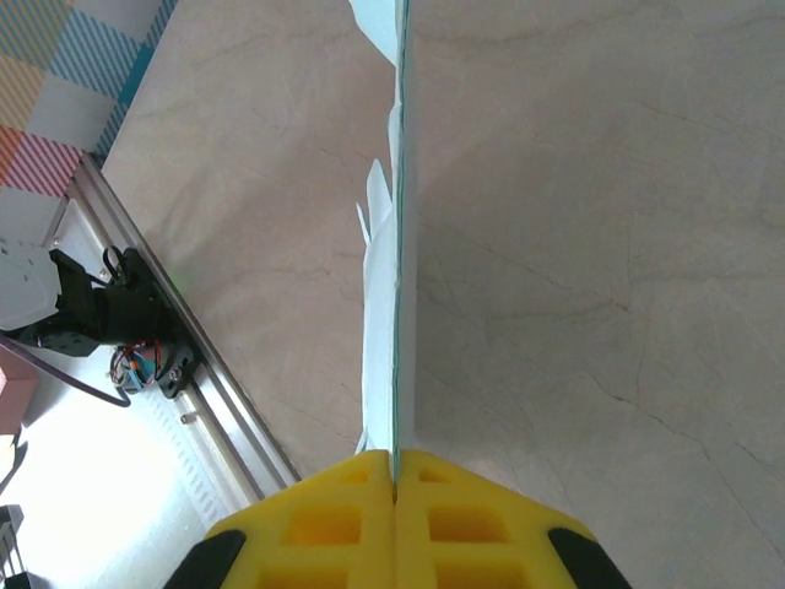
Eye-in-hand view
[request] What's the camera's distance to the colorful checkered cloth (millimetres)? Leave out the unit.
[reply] 623
